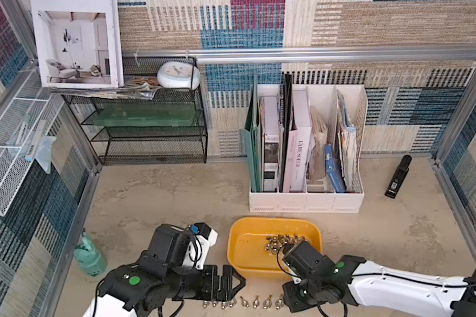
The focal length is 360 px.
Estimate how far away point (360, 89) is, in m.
1.03
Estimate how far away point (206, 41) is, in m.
0.95
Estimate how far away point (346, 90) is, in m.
1.04
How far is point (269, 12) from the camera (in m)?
0.89
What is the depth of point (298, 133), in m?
0.92
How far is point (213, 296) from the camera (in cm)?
65.9
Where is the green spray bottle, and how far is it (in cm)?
(94, 262), 92.8 cm
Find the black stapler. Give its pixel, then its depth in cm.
(399, 178), 112.1 cm
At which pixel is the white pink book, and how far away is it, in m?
(297, 159), 1.015 m
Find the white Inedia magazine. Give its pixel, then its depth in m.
(76, 10), 0.783 m
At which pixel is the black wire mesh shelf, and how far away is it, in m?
(163, 128), 1.162 m
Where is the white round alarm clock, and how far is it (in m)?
(172, 74), 0.909 m
